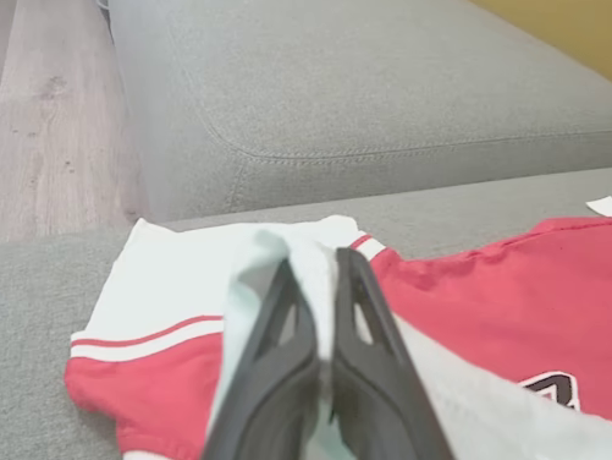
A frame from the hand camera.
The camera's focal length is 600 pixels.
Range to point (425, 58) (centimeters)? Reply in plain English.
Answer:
As far as I can tell, point (425, 58) is 67.0 centimetres from the camera.
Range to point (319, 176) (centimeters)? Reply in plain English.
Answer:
As far as I can tell, point (319, 176) is 53.5 centimetres from the camera.
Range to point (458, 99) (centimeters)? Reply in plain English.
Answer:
As far as I can tell, point (458, 99) is 61.4 centimetres from the camera.
